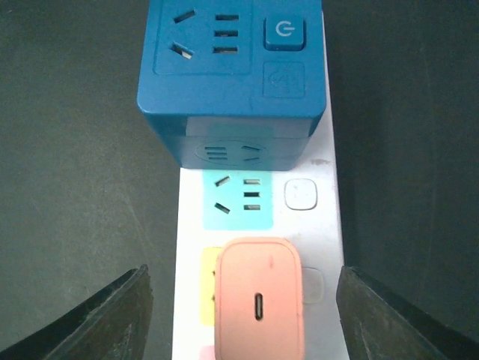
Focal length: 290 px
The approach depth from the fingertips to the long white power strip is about 4.6 centimetres.
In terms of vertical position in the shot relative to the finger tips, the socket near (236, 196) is further up.
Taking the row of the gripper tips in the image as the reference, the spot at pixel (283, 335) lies below it.
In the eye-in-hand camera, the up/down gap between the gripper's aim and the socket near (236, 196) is 0.3 centimetres up.
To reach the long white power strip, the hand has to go right.
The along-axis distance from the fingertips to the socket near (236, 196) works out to 5.3 centimetres.
